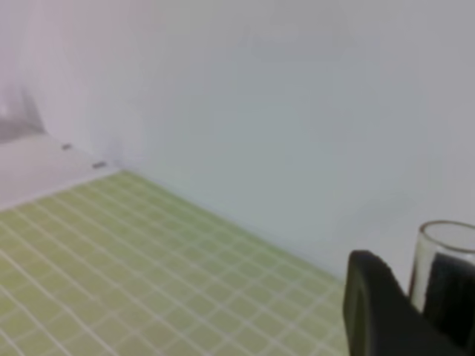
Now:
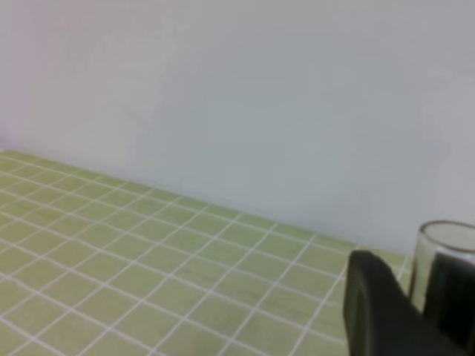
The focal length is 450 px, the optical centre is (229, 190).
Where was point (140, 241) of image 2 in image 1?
[219, 263]
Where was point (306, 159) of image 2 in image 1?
[339, 230]
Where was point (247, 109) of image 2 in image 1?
[305, 188]
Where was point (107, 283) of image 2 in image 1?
[199, 289]
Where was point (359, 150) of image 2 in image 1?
[376, 232]
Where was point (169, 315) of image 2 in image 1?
[237, 317]
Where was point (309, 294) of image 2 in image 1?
[326, 321]
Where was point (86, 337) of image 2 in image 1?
[188, 321]
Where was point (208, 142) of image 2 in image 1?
[274, 202]
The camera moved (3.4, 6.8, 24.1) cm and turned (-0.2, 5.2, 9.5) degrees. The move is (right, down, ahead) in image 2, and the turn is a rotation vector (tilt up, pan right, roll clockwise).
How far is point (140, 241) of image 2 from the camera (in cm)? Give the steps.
In image 1: (219, 263)
Lens distortion: small
Without the rotation = (219, 263) rotated by (0.2, -5.2, -9.5) degrees = (190, 266)
Disparity in x = 190 - 140 = 50 px
Pixels from centre = 190 - 229 = -39 px
Depth = (focal length · move right - pixels from centre · move ahead) / disparity = (450 · 3.4 - (-39) · 24.1) / 50 = (1530 - (-939.9)) / 50 = 2469.9 / 50 = 49.4 cm
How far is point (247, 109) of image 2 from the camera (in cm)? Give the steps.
In image 1: (305, 188)
Lens distortion: small
Without the rotation = (305, 188) rotated by (0.2, -5.2, -9.5) degrees = (262, 177)
Disparity in y = 177 - 109 = 68 px
Pixels from centre = 177 - 190 = -13 px
Depth = (focal length · move down - pixels from centre · move ahead) / disparity = (450 · 6.8 - (-13) · 24.1) / 68 = (3060 - (-313.3)) / 68 = 3373.3 / 68 = 49.6 cm
